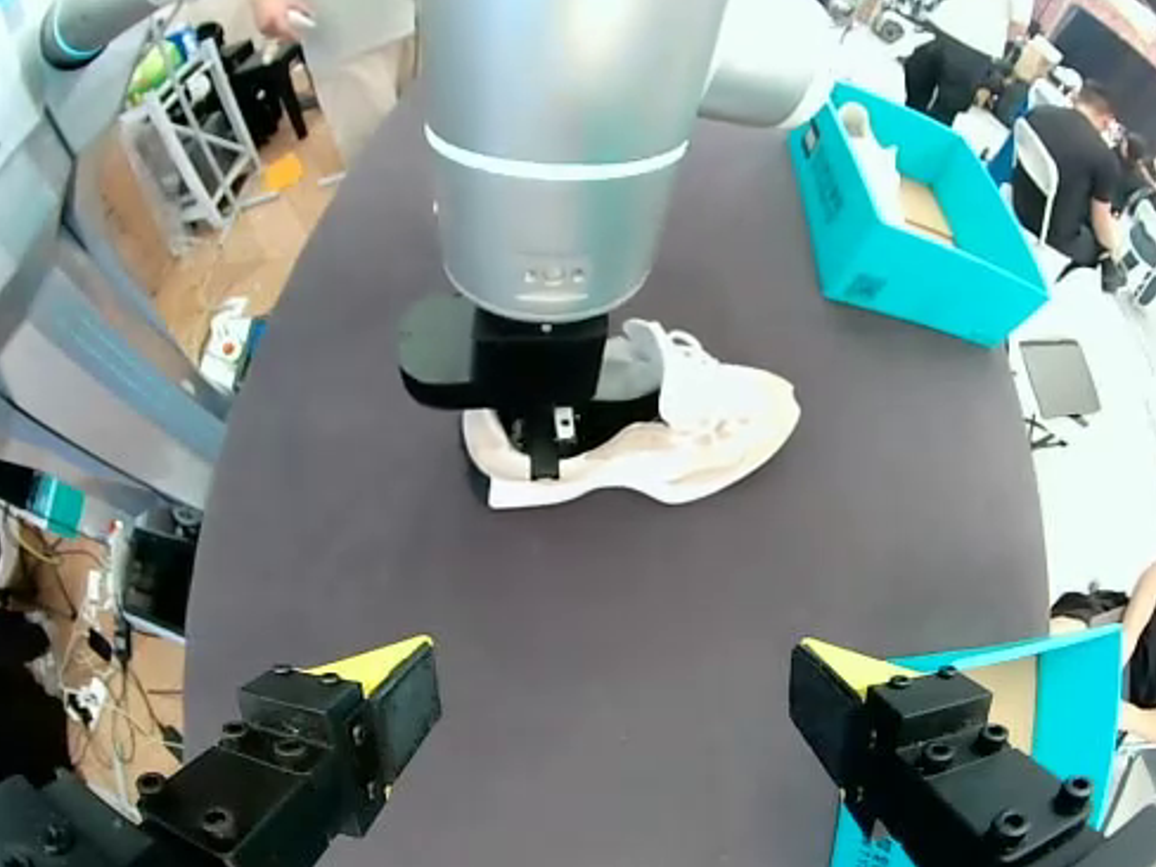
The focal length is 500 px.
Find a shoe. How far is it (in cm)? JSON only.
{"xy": [728, 415], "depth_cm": 38.8}
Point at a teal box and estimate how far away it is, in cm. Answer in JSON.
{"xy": [974, 285], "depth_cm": 45.5}
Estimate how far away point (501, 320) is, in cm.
22.5
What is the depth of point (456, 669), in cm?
37.0
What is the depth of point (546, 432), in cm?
28.6
